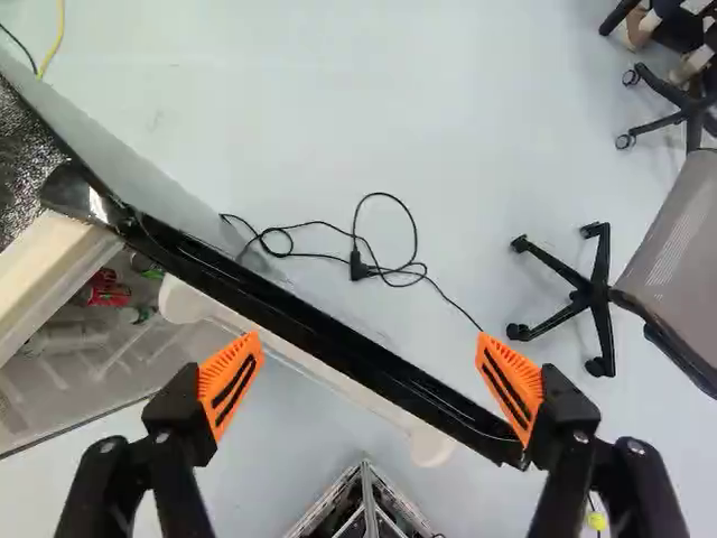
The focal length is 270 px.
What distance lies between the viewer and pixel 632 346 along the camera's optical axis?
1.162 metres

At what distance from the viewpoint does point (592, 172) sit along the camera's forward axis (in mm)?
1255

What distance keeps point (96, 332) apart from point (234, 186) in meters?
0.717

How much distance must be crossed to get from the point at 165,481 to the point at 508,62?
181.4 cm

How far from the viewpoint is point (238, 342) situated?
0.516ft

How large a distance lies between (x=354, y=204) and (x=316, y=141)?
0.322 m

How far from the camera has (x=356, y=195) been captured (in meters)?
1.134

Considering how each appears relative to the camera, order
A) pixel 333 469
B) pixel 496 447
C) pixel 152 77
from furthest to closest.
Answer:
1. pixel 152 77
2. pixel 333 469
3. pixel 496 447

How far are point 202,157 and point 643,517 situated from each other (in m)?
1.396

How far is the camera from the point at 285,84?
117.0 centimetres

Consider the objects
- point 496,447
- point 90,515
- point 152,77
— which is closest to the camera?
point 90,515

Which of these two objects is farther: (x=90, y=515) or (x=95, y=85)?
(x=95, y=85)

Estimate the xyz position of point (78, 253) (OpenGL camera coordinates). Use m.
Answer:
(-0.290, 0.026, -0.261)

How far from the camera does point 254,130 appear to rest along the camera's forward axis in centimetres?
112.9

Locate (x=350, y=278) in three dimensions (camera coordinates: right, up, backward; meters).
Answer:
(-0.075, 0.003, -1.091)

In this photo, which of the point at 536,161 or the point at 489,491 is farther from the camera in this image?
the point at 536,161

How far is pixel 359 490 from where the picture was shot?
88.2cm

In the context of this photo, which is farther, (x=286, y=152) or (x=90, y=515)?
(x=286, y=152)

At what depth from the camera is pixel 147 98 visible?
3.613 feet

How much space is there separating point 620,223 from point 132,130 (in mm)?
2182

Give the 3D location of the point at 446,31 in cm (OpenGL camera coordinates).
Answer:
(37.9, 120.2, -127.8)

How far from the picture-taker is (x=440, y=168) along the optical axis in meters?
1.186

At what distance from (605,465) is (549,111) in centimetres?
166.6
